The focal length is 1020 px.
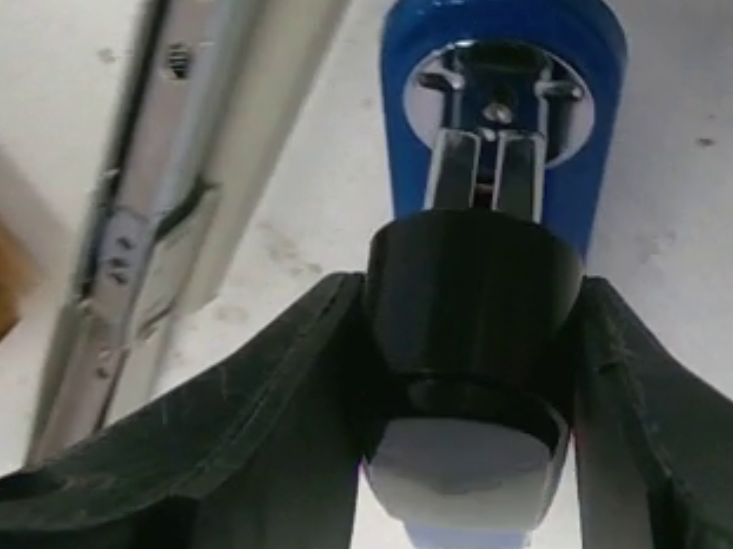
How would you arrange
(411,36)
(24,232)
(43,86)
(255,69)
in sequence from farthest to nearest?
(24,232) → (43,86) → (255,69) → (411,36)

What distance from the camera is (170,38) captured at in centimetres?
20.0

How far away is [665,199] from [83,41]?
0.469ft

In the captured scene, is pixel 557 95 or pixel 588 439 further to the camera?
pixel 557 95

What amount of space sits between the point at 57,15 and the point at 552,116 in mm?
149

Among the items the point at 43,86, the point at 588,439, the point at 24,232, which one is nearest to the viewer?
the point at 588,439

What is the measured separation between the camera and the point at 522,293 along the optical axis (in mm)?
121

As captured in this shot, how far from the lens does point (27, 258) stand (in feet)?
1.022

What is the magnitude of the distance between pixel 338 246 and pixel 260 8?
67 mm

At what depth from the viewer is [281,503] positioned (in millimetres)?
97

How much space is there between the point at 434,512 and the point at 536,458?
21 mm

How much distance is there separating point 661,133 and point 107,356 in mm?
160

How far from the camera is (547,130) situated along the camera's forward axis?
0.145 meters

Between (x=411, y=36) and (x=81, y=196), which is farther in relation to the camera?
(x=81, y=196)

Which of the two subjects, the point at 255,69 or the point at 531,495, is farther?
the point at 255,69

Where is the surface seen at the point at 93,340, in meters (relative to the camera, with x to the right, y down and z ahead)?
(-0.069, 0.016, 0.279)

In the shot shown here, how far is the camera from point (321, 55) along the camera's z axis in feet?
0.726

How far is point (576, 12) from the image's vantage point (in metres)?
0.139

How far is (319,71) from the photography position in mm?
224

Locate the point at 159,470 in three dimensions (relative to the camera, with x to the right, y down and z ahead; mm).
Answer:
(-15, 15, 83)

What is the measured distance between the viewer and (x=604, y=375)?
103 millimetres

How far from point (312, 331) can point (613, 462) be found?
1.59 inches

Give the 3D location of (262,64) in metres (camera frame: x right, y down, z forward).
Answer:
(-0.022, -0.046, 0.224)
